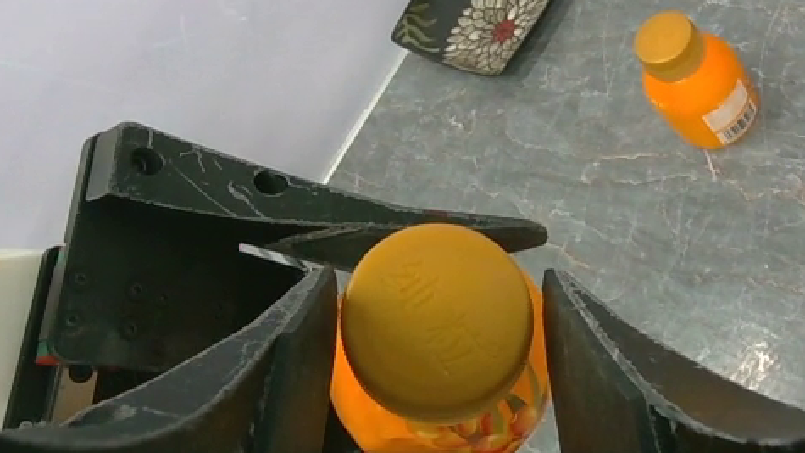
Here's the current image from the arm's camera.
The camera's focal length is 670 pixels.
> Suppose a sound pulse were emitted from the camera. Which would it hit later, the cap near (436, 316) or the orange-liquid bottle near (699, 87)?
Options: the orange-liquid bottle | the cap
the orange-liquid bottle
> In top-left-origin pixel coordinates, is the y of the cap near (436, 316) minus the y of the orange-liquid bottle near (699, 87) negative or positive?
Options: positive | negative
positive
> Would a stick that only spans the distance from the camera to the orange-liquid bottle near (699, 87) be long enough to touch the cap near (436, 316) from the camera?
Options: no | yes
yes
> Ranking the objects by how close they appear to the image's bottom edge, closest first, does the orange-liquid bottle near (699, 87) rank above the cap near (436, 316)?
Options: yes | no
no
